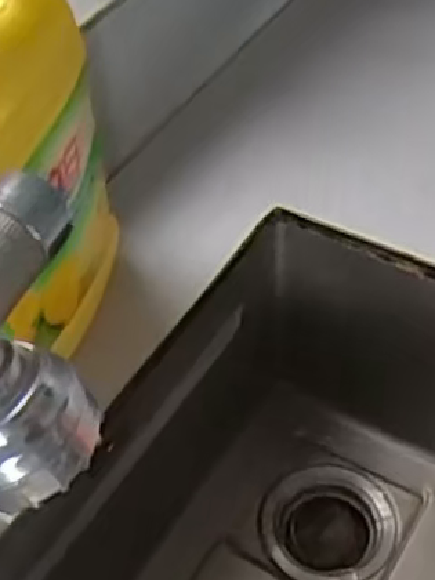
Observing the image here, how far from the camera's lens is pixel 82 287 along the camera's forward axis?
0.53 m

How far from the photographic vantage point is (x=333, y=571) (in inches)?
27.12

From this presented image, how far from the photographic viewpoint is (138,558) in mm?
846

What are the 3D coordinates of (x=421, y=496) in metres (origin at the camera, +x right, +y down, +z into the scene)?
(0.163, 0.165, 0.703)

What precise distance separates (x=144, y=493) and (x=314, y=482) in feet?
0.69

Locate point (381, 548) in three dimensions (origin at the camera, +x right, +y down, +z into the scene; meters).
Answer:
(0.132, 0.208, 0.704)

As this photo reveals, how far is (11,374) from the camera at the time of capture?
0.25m

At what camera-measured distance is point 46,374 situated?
0.839 feet

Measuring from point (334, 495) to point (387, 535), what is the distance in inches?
2.10

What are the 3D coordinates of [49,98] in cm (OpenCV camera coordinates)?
(-8.4, -9.5, 45.3)

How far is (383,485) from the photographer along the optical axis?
720mm

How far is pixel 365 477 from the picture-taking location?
727mm

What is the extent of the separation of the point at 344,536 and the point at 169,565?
0.15 meters

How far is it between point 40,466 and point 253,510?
49.0 centimetres

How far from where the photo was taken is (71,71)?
1.556 ft

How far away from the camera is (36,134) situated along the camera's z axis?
0.45m

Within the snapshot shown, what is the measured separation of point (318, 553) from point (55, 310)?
1.120 feet
